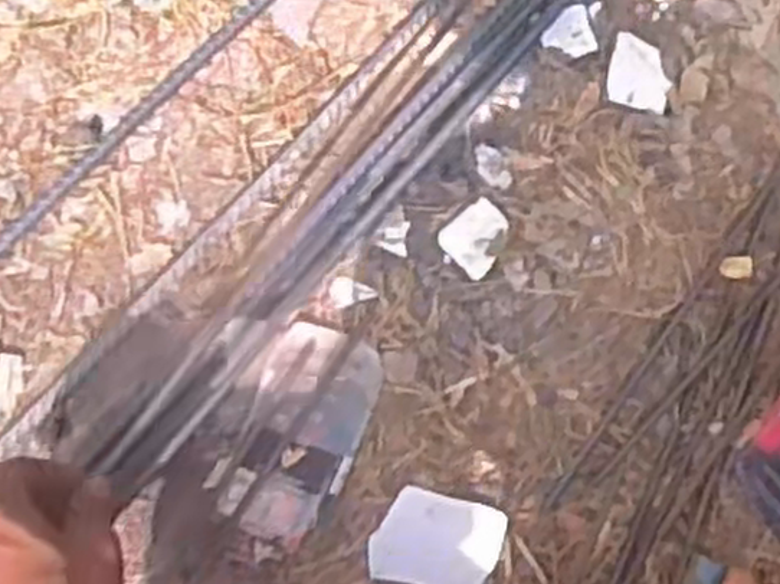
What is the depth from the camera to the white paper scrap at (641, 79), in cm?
80.2
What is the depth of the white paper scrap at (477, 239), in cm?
74.7
